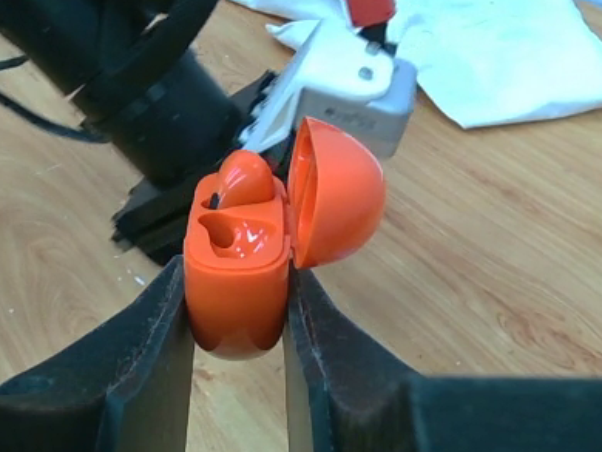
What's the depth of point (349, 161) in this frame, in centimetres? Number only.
11.2
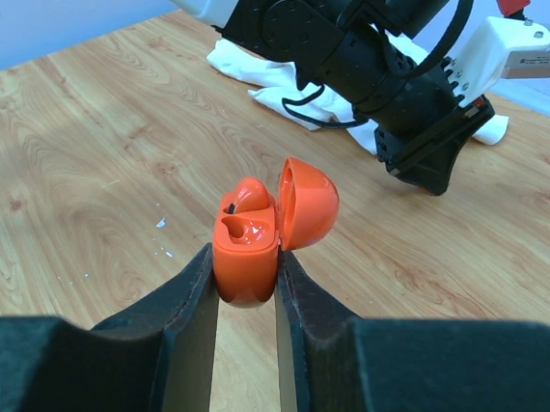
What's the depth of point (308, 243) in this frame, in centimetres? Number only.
11.2
